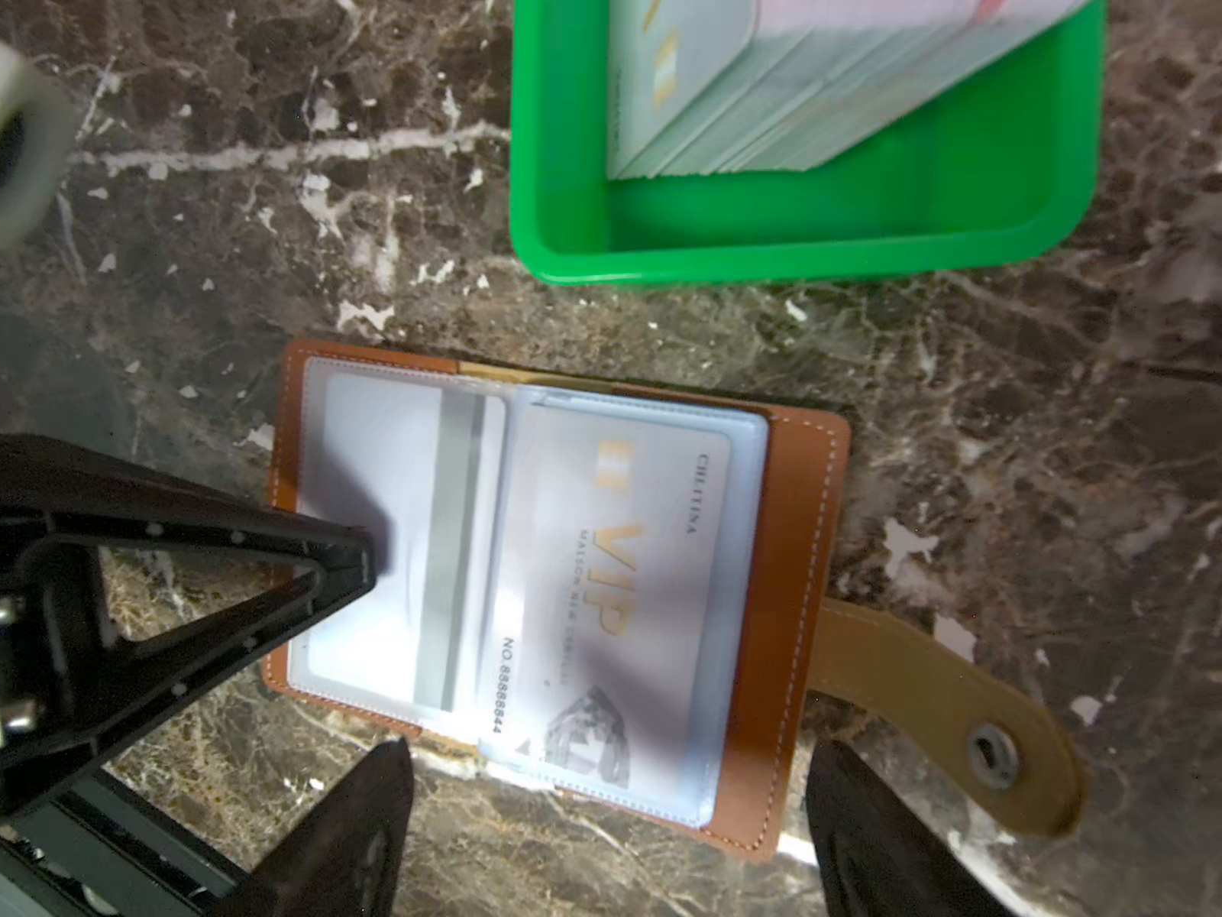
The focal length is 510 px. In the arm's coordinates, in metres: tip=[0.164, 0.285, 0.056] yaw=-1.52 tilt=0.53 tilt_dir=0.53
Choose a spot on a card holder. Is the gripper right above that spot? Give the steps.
Card holder: at (806, 437)
Spot straight below the gripper: (637, 691)
Offset right in the picture: about 0.040 m
Offset up in the picture: about 0.058 m
Picture right, in the arm's axes = (cos(yaw), sin(yaw)) = (cos(-1.52), sin(-1.52)) = (0.051, -0.999)
Picture up, in the arm's axes = (-sin(yaw), cos(yaw)) = (0.999, 0.051)
Move = offset right * picture right + offset up * picture up = 0.040 * (0.051, -0.999) + 0.058 * (0.999, 0.051) = (0.060, -0.037) m
New position = tip + move = (0.164, 0.285) + (0.060, -0.037) = (0.224, 0.248) m
Length of the move = sqrt(0.060^2 + (-0.037)^2) = 0.070 m
Lined up (within 0.02 m)? 0.070 >= 0.02, so no
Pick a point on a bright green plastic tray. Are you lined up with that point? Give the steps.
Bright green plastic tray: at (970, 186)
Spot straight below the gripper: (637, 691)
Offset right in the picture: about 0.069 m
Offset up in the picture: about 0.104 m
Picture right, in the arm's axes = (cos(yaw), sin(yaw)) = (cos(-1.52), sin(-1.52)) = (0.051, -0.999)
Picture up, in the arm's axes = (-sin(yaw), cos(yaw)) = (0.999, 0.051)
Move = offset right * picture right + offset up * picture up = 0.069 * (0.051, -0.999) + 0.104 * (0.999, 0.051) = (0.107, -0.064) m
New position = tip + move = (0.164, 0.285) + (0.107, -0.064) = (0.271, 0.221) m
Length of the move = sqrt(0.107^2 + (-0.064)^2) = 0.125 m
Lined up (within 0.02 m)? 0.125 >= 0.02, so no
